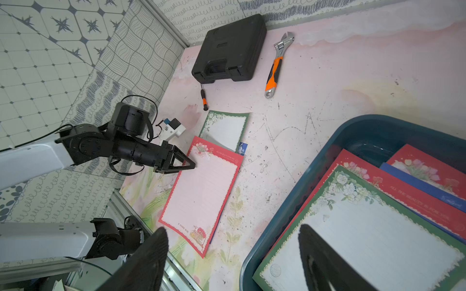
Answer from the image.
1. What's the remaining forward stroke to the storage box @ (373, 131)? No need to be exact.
18 cm
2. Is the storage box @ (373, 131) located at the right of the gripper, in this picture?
yes
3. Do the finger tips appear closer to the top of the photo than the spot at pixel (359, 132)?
no
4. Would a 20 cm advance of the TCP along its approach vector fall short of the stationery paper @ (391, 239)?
no
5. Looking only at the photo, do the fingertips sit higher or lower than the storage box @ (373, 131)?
lower
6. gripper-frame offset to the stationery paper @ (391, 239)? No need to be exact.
right: 23 cm, down: 14 cm, forward: 9 cm
